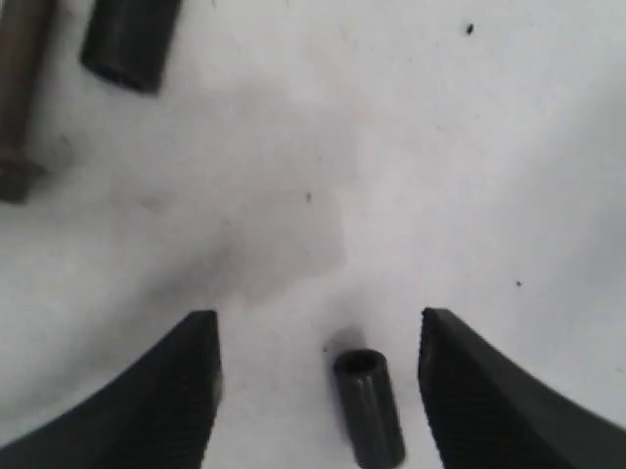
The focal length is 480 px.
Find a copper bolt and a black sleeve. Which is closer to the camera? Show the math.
Copper bolt: pixel (20, 98), depth ≈ 10.3 cm
Black sleeve: pixel (371, 406), depth ≈ 15.2 cm
Compare the depths: 10.3 < 15.2
Closer: copper bolt
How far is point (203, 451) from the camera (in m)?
0.106
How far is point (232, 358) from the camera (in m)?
0.150
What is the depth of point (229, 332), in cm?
14.8
